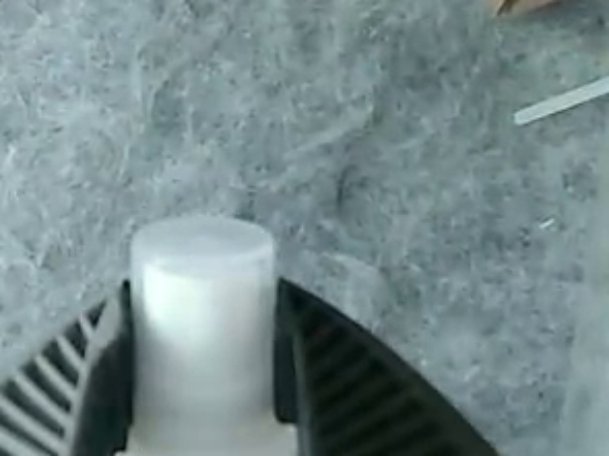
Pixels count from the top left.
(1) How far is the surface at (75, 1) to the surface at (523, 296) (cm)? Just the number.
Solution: 11.5
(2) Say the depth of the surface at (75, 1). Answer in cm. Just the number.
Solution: 20.2
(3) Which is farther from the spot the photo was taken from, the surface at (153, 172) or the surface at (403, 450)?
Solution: surface at (153, 172)
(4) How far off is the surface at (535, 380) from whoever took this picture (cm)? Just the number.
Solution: 19.3
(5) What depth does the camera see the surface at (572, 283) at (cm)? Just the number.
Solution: 19.5
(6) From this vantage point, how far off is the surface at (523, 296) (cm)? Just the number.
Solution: 19.5
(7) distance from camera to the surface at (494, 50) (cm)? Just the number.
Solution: 19.8
